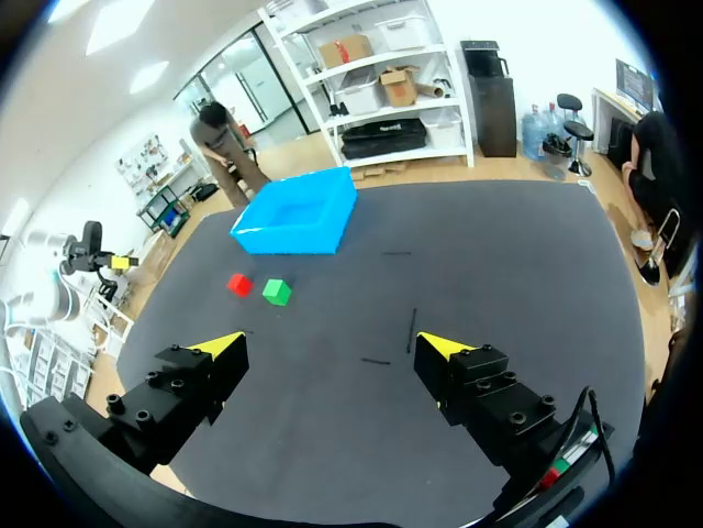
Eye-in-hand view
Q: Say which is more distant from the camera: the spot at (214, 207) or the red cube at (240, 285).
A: The spot at (214, 207).
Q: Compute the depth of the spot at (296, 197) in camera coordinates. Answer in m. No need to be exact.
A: 0.52 metres.
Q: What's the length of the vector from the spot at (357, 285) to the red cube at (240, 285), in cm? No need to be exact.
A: 22 centimetres.
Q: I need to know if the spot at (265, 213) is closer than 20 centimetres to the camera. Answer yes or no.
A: No.
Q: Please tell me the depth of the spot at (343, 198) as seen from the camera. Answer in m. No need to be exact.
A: 0.41 metres.
